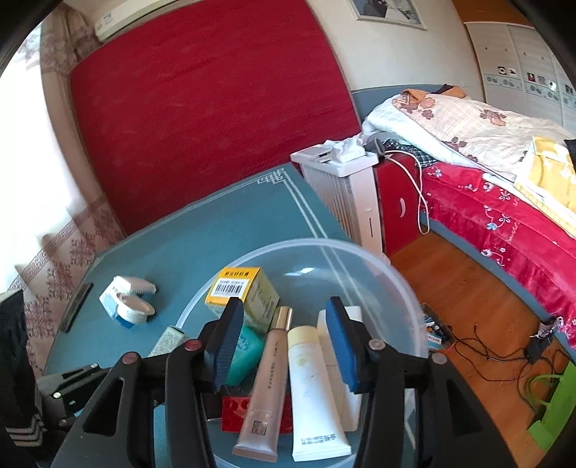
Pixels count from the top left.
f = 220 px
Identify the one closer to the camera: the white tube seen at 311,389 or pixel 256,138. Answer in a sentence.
The white tube seen at 311,389 is closer to the camera.
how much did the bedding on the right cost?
Can't tell, the photo doesn't show a price.
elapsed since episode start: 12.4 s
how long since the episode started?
12.4 s
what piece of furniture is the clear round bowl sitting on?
It's on the dark teal tabletop.
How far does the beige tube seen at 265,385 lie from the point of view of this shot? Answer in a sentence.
The beige tube seen at 265,385 sits about 13.5 cm away.
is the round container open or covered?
It's open, with no lid on it.
